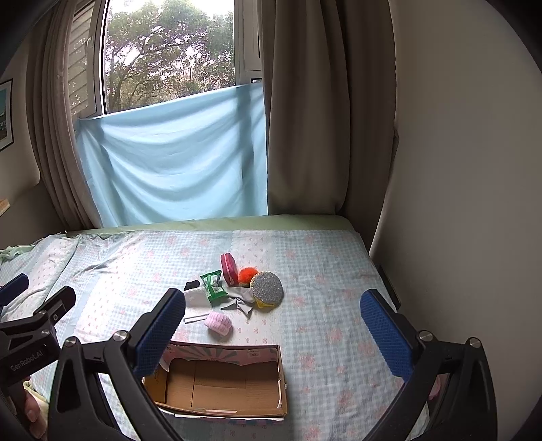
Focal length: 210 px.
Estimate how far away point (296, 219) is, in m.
0.966
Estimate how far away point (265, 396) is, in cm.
38.0
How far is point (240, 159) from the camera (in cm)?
105.8
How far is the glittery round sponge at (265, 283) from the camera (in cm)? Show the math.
Real size ~ 11.1 cm
Opposite edges: (261, 271), (272, 306)
Size in pixels = sqrt((272 - 261)**2 + (306 - 271)**2) = 37 px
Depth = focal length * real size / size in pixels = 210 * 11.1 / 37 = 63.0 cm
